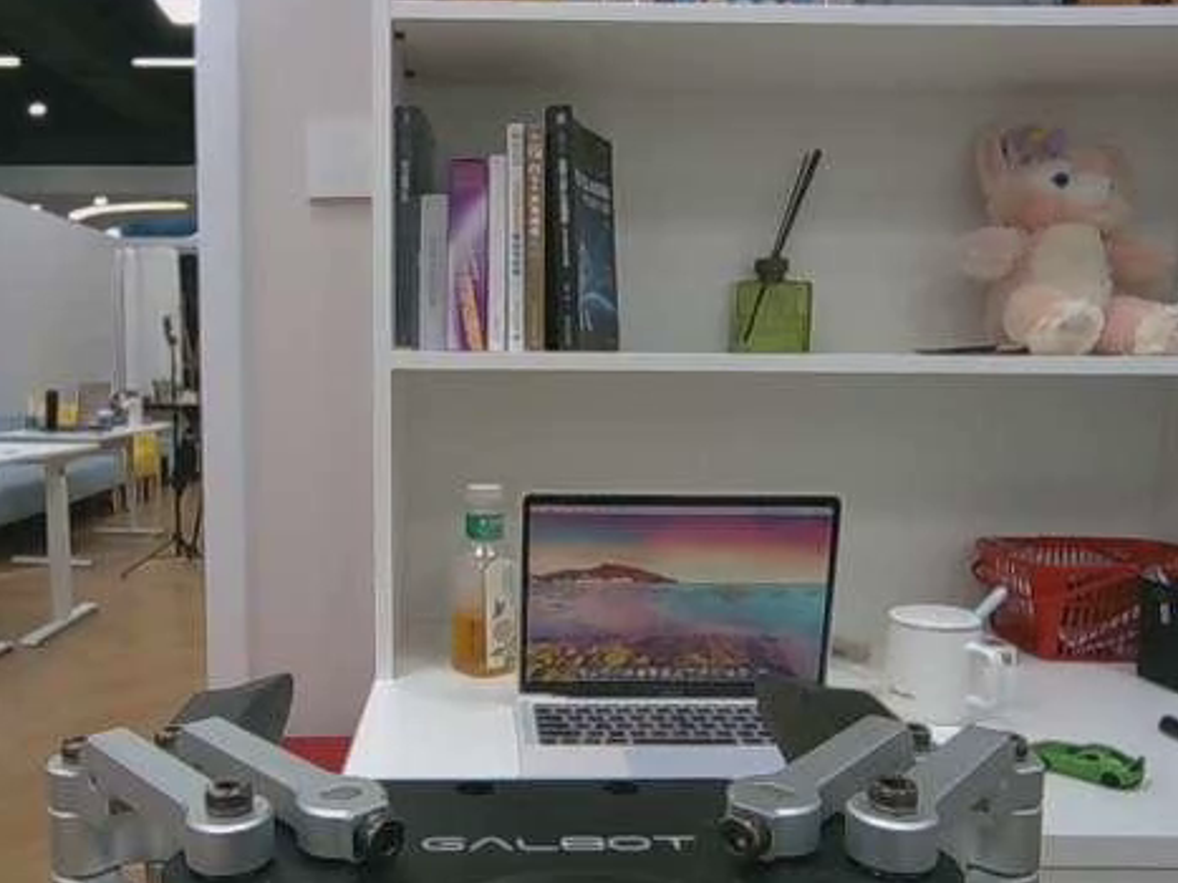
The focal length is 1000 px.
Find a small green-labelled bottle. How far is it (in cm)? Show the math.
Pixel: (770, 319)
Edge pixels: (732, 305), (810, 305)
Apparent span = 810 − 732 = 78 px
True span ≈ 9.4 cm
Distance = focal length × true span ÷ apparent span = 1000 × 9.4 ÷ 78 = 120.5 cm
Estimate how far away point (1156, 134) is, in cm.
120.7
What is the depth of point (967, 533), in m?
1.27
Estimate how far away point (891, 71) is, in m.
1.12
